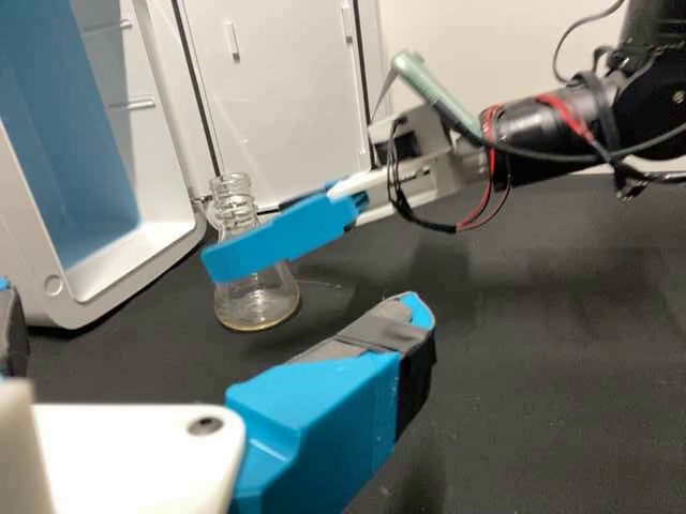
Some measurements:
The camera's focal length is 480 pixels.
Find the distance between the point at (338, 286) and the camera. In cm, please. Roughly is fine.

Roughly 46 centimeters

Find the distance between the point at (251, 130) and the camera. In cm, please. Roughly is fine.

Roughly 59 centimeters

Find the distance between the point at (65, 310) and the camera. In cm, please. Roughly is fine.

Roughly 42 centimeters

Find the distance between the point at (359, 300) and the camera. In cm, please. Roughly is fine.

Roughly 43 centimeters

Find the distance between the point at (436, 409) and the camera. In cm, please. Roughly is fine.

Roughly 30 centimeters

